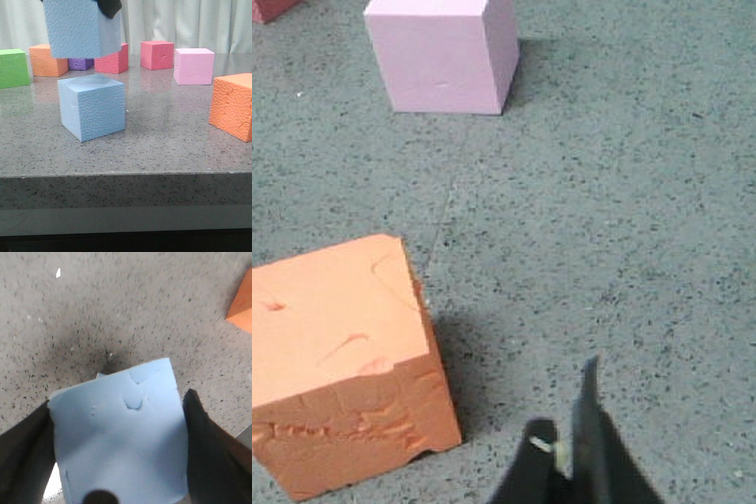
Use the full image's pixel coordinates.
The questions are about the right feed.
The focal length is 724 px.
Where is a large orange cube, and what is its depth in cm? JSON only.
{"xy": [333, 364], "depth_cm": 22.5}
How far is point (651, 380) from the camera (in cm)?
28.2
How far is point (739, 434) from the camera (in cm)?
26.4
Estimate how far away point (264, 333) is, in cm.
23.5
